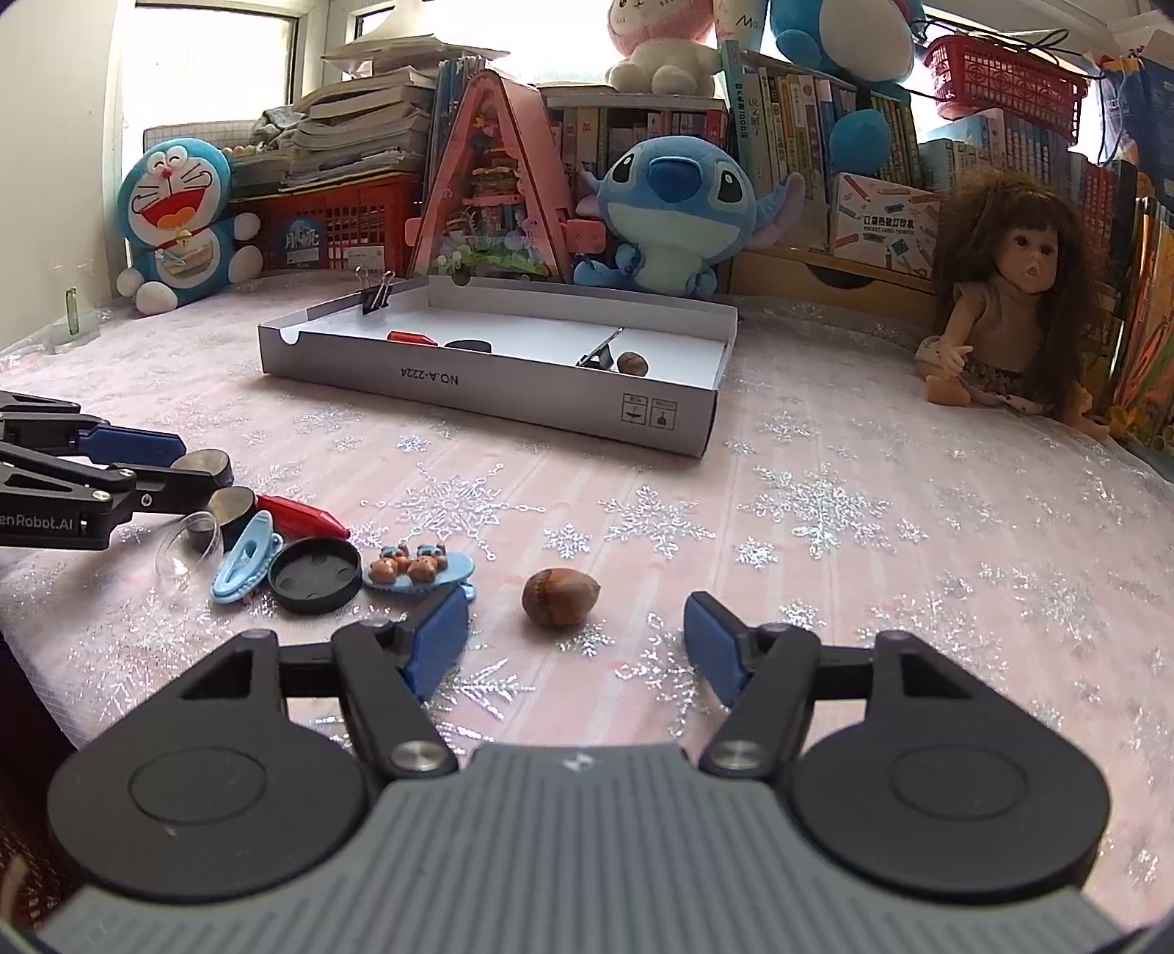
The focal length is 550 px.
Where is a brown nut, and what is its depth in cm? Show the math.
Pixel: (560, 596)
Edge pixels: (522, 590), (593, 607)
Size in the image = √((593 − 522)² + (607 − 590)²) = 73 px
Physical size ≈ 2.2 cm
Depth = focal length × physical size / size in the image = 550 × 2.2 / 73 = 16.6 cm
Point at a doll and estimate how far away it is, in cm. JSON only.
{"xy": [1013, 315], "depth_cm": 36.4}
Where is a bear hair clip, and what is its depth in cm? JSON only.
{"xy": [420, 567], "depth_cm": 16.1}
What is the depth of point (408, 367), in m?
0.286
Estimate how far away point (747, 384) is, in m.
0.361
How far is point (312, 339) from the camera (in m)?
0.299
